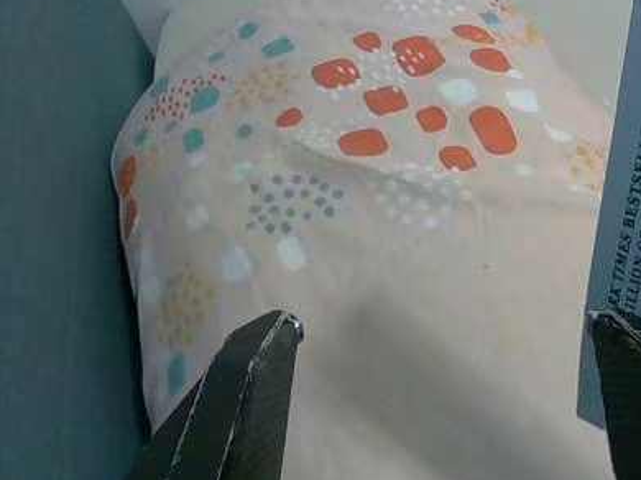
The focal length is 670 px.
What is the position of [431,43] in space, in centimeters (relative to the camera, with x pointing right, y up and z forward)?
(7.8, 13.8, 46.9)

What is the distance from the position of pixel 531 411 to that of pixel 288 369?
0.210 m

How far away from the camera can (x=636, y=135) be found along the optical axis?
141 mm

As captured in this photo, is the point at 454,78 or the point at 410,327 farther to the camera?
the point at 454,78

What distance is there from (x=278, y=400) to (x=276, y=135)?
0.355 m

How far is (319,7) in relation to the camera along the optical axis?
1.780ft

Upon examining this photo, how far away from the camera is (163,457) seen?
0.248 ft

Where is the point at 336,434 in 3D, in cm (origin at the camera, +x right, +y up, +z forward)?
(0.7, -9.0, 30.7)

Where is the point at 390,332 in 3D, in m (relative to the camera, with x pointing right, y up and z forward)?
(0.035, -0.046, 0.330)

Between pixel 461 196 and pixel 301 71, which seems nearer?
pixel 461 196

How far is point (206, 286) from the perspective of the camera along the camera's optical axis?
39.2cm

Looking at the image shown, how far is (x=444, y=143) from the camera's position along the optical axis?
1.316 feet

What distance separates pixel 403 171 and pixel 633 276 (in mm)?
242

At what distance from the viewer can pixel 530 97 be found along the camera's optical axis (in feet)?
1.384

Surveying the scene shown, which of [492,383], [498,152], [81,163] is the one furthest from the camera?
[81,163]

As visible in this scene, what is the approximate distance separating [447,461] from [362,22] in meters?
0.344

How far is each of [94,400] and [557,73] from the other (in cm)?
37.7

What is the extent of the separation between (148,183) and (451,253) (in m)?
0.233

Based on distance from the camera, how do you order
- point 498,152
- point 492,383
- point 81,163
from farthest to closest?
point 81,163 → point 498,152 → point 492,383

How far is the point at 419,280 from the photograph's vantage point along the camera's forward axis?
13.51 inches

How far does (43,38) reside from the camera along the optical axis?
21.09 inches

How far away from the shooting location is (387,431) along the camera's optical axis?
300 millimetres

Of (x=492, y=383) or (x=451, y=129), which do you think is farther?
(x=451, y=129)
